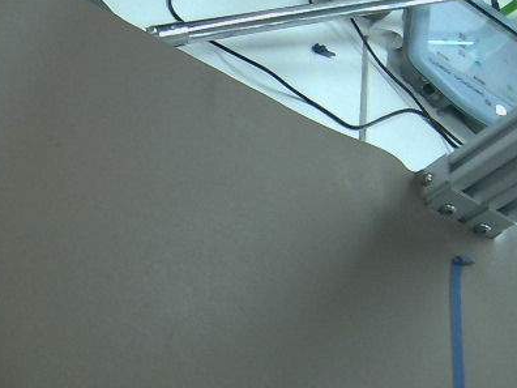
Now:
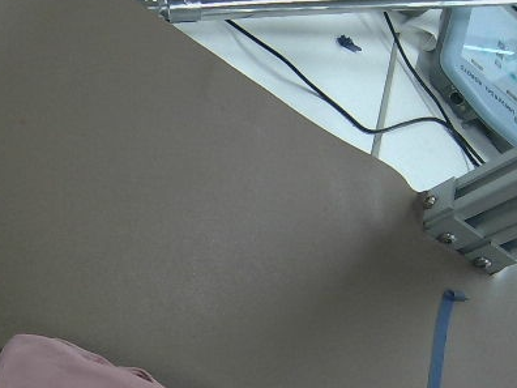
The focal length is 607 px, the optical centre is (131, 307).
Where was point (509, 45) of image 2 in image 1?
[469, 35]
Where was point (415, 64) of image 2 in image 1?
[386, 62]
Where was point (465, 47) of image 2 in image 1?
[430, 42]
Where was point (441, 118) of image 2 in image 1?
[417, 108]
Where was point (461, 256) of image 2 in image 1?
[462, 225]
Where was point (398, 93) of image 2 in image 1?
[375, 90]
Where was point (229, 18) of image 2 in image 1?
[212, 39]
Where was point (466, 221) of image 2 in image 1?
[463, 191]
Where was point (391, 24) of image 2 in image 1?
[358, 28]
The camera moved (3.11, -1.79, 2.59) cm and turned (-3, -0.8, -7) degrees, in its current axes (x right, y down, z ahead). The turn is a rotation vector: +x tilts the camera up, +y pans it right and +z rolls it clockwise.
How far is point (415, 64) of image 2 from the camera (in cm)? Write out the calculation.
Same point in image 1: (386, 62)
Lens distortion: small
Without the rotation = (386, 62) rotated by (3, 0.8, 7) degrees = (432, 57)
Disparity in x = 432 − 415 = 17 px
Pixels from centre = 432 − 131 = 301 px
Depth = (focal length × move right − pixels from centre × move ahead) ÷ disparity = (607 × 3.11 − 301 × 2.59) ÷ 17 = (1887.77 − 779.59) ÷ 17 = 1108.18 ÷ 17 = 65.2 cm
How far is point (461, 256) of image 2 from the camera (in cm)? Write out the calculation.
Same point in image 1: (462, 225)
Lens distortion: small
Without the rotation = (462, 225) rotated by (3, 0.8, 7) degrees = (485, 234)
Disparity in x = 485 − 461 = 24 px
Pixels from centre = 485 − 131 = 354 px
Depth = (focal length × move right − pixels from centre × move ahead) ÷ disparity = (607 × 3.11 − 354 × 2.59) ÷ 24 = (1887.77 − 916.86) ÷ 24 = 970.91 ÷ 24 = 40.5 cm
